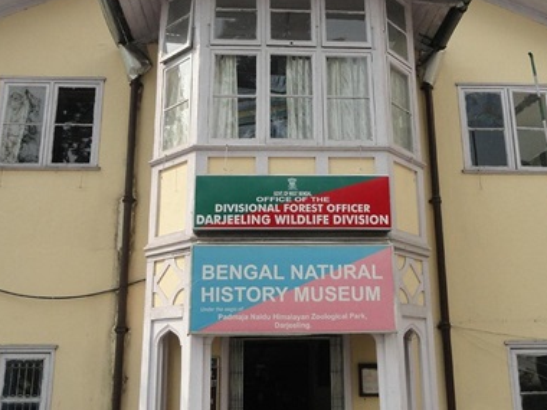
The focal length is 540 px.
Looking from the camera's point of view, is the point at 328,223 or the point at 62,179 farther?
the point at 62,179

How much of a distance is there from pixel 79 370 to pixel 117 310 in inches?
37.0

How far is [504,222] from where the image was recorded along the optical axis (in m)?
8.17

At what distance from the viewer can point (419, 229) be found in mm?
7244

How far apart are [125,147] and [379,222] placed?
4057 mm

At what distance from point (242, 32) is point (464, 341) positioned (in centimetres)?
534

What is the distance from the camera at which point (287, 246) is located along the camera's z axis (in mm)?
6316

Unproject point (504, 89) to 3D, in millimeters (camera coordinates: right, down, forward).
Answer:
(3764, -1874, 8800)

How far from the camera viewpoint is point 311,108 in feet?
23.4

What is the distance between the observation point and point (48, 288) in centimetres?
771

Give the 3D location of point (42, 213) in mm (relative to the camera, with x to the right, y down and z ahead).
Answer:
(-3345, 127, 7964)

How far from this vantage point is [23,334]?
24.8 ft

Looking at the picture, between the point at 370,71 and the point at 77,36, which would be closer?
the point at 370,71

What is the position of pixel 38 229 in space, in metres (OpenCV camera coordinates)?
(-3.38, 0.35, 7.90)

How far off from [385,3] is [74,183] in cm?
516

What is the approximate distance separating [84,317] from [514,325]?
615cm

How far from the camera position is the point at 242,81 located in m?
7.26

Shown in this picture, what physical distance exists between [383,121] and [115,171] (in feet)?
13.1

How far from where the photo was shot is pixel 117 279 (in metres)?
7.76

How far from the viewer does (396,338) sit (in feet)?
20.4
